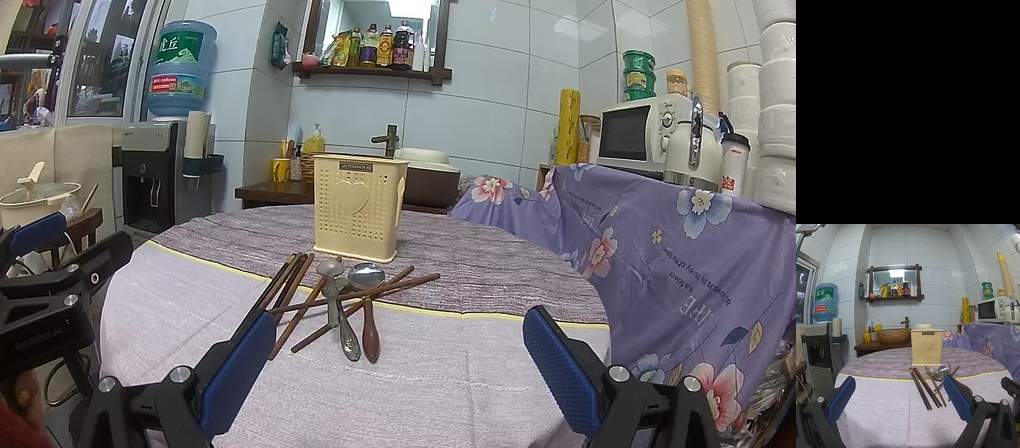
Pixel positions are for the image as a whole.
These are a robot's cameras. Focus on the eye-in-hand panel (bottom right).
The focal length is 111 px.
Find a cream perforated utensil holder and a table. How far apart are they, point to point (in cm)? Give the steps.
Cream perforated utensil holder: at (927, 347), depth: about 45.3 cm
Table: at (881, 412), depth: about 20.3 cm
Offset across the image: about 20.4 cm
Depth offset = 45.3 - 20.3 = 25.0 cm
Straight-line distance = sqrt(offset across the image^2 + depth offset^2) = sqrt(20.4^2 + 25.0^2) = 32.3 cm
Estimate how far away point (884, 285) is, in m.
1.295
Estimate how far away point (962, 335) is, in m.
1.029
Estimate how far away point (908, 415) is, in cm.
19.1
